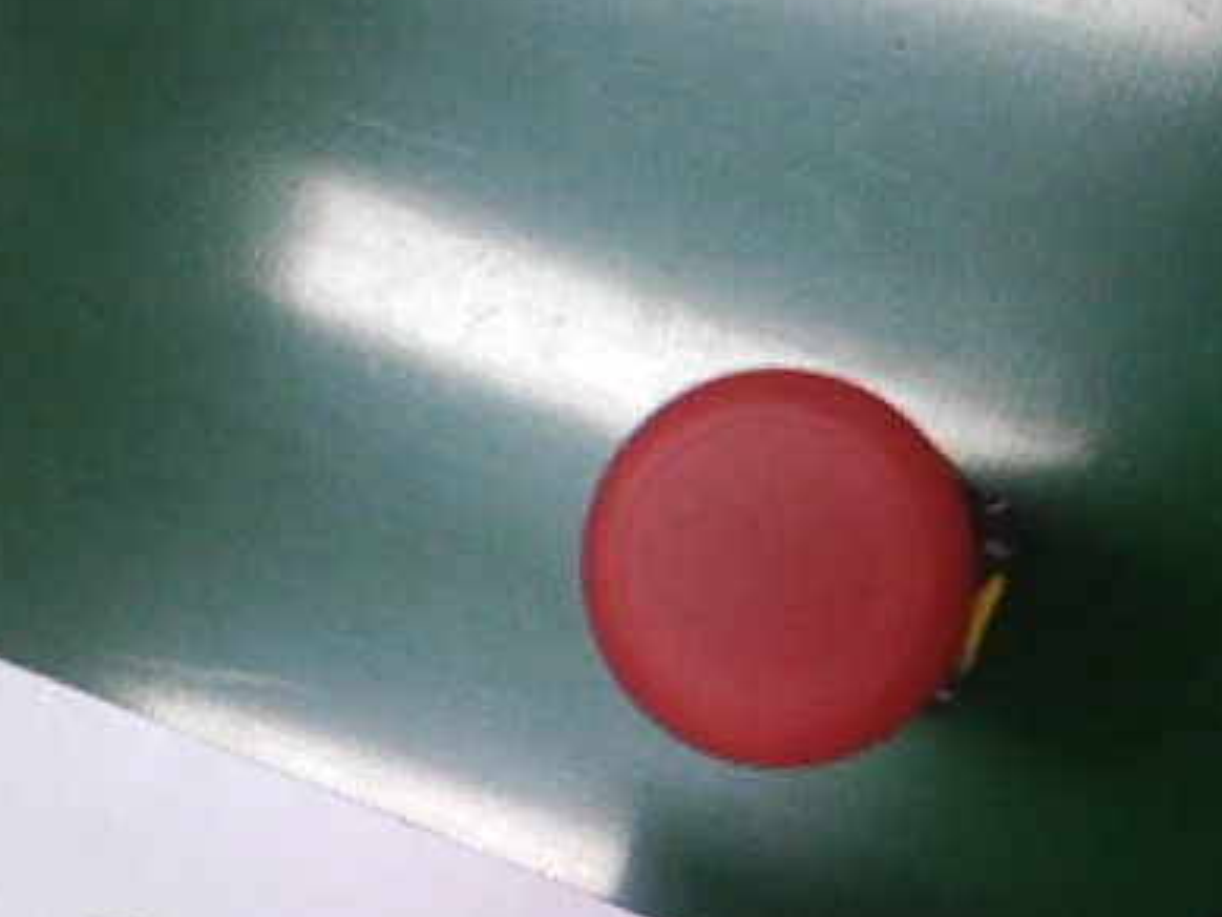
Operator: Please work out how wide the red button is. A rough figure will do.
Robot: It's about 0.03 m across.
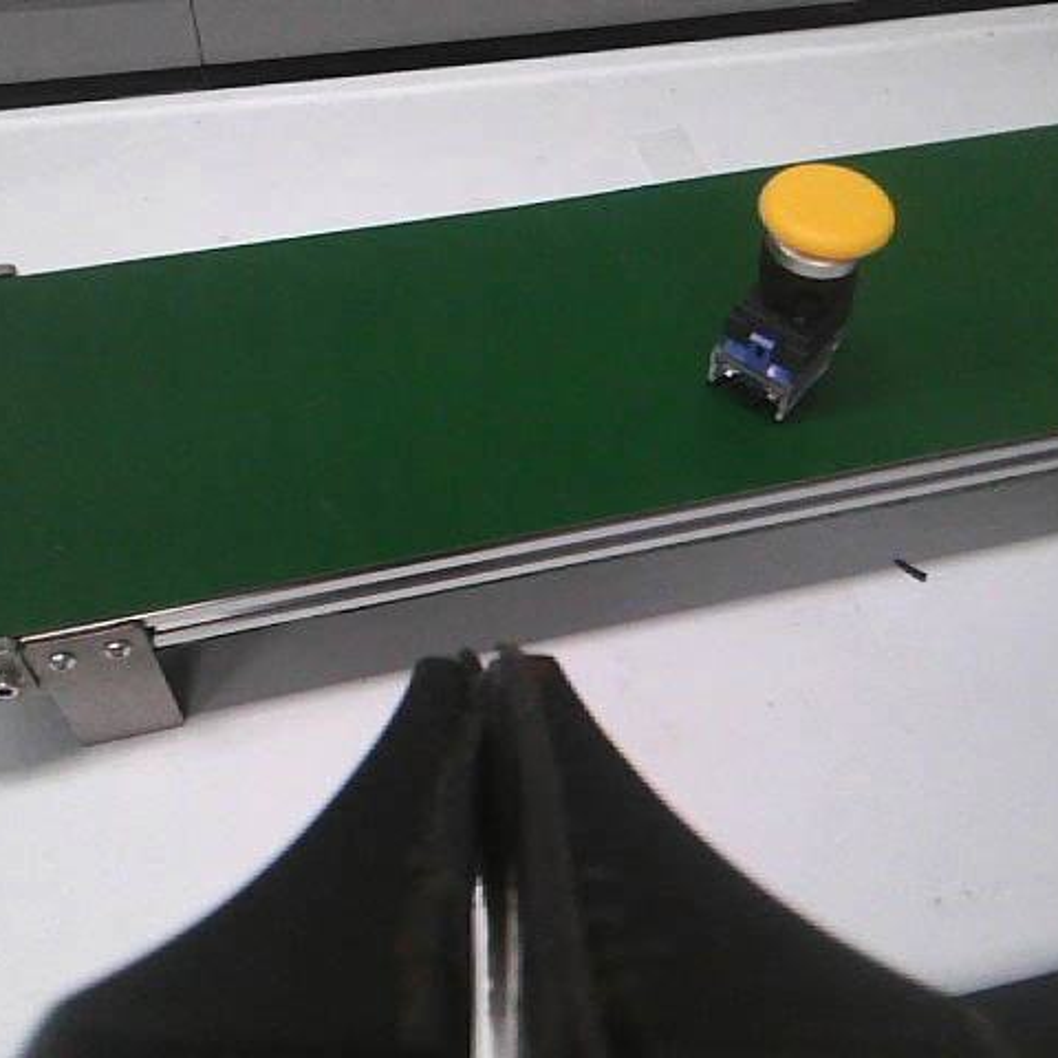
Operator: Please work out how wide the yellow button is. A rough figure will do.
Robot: It's about 0.04 m across.
